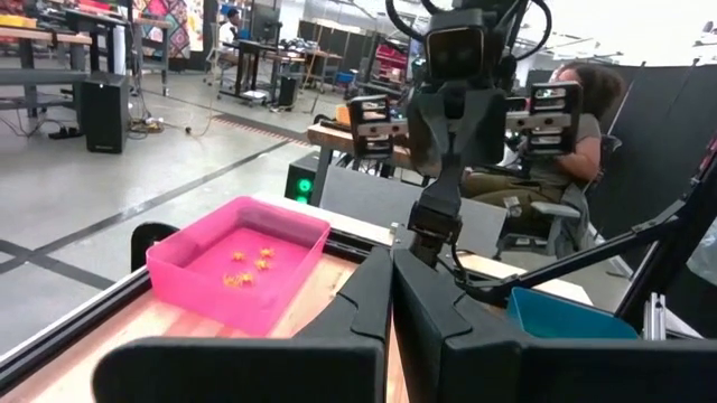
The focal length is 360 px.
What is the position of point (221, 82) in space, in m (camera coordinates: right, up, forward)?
(-2.284, 2.002, 5.915)

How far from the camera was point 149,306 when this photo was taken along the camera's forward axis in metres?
0.470

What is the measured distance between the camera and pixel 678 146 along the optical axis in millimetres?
2728

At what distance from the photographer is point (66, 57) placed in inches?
134.69

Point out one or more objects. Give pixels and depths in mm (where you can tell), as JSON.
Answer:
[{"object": "pink tray", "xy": [191, 269]}, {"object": "person", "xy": [602, 90], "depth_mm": 1620}]

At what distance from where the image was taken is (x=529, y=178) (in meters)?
1.796

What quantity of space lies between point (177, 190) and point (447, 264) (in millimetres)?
2540

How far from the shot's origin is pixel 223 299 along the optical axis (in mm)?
451

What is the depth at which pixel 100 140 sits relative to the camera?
305.4cm

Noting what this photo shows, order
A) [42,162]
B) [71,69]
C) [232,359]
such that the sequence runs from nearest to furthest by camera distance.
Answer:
[232,359], [42,162], [71,69]

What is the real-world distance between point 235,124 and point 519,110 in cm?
487.6

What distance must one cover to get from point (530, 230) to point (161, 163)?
9.531 feet

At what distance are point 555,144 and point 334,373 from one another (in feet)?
1.023

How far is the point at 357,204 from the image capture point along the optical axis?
1670 millimetres

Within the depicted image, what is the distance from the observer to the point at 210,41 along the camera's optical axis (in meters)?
5.721

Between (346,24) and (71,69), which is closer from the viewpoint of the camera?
(71,69)

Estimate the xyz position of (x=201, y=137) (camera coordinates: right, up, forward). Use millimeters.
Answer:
(-1745, 736, 3952)

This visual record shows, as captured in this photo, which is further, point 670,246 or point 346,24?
point 346,24
